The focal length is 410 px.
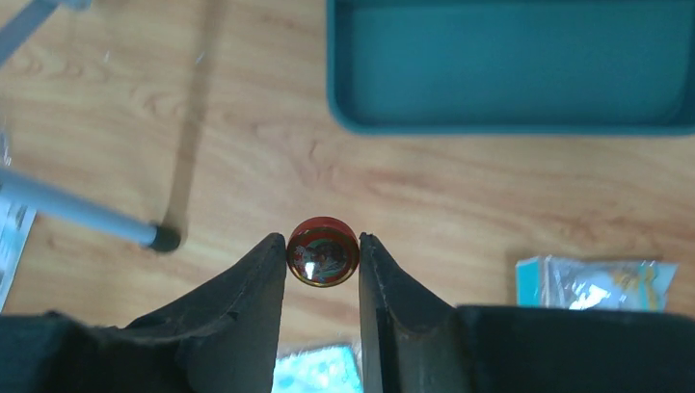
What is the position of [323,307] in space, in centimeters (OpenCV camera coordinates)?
(-1.7, 7.7, 28.4)

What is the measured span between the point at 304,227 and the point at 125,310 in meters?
0.222

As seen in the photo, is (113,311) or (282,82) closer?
(282,82)

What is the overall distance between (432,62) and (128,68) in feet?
0.648

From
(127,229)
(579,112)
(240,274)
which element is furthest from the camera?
(579,112)

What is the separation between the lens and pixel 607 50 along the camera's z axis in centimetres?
24.7

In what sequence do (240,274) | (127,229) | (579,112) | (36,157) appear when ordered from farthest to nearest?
1. (36,157)
2. (579,112)
3. (127,229)
4. (240,274)

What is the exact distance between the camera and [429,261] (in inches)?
10.83

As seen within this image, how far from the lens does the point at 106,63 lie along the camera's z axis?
268 mm

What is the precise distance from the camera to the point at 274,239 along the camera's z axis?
135 mm

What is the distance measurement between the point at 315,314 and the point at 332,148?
114 millimetres

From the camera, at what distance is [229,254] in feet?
0.927

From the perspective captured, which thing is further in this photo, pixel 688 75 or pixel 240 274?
pixel 688 75

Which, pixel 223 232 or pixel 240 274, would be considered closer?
pixel 240 274

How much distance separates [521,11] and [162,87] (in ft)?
0.755

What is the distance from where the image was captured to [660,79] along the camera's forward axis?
0.248 meters

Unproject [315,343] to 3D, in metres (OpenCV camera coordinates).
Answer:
(-0.022, 0.103, 0.289)

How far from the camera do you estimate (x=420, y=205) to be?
10.62 inches

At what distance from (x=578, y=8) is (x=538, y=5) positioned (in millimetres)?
23

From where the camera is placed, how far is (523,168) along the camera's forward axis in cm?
26.2

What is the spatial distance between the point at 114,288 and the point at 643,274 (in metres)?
0.351

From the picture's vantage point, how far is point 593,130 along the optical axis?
239 mm

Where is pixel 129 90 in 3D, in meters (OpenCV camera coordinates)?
(-0.146, -0.071, 0.269)
